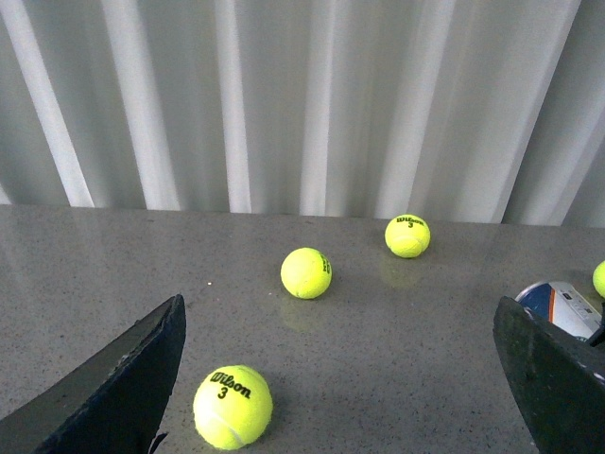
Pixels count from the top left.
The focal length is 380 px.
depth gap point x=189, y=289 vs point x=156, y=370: 42.4 cm.
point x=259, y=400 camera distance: 31.6 cm.
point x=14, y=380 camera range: 37.7 cm.
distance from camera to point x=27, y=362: 39.5 cm.
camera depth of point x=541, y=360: 8.2 cm.
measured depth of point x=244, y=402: 30.6 cm.
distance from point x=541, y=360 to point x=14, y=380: 46.8 cm.
